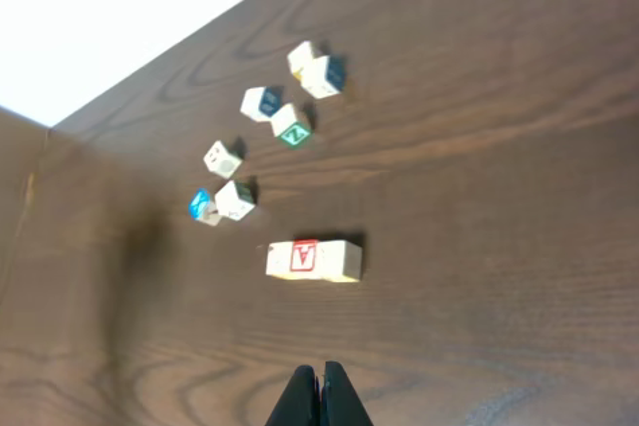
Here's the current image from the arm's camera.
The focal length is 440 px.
The green-bordered block is located 40.2cm from the end effector's fingertips.
